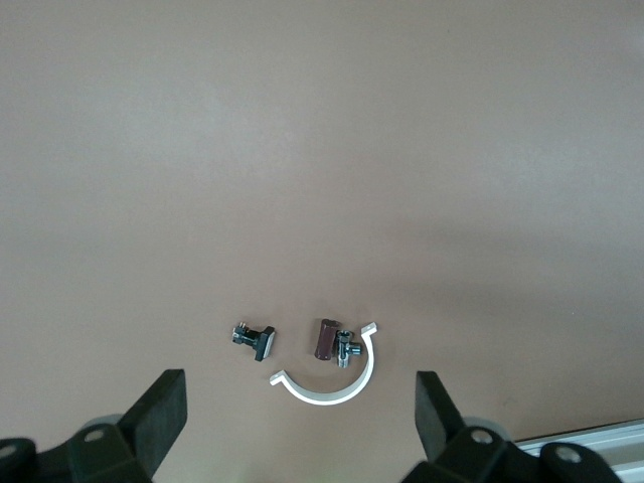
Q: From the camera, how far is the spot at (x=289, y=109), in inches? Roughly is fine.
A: Roughly 23 in
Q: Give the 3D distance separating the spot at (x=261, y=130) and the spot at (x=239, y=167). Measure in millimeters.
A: Roughly 66 mm
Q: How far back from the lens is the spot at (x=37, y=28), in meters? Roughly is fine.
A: Roughly 0.57 m
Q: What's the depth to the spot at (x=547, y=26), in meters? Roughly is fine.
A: Roughly 0.56 m
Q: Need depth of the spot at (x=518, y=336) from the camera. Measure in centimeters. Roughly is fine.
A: Roughly 64 cm
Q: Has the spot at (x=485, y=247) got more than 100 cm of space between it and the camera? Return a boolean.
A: False
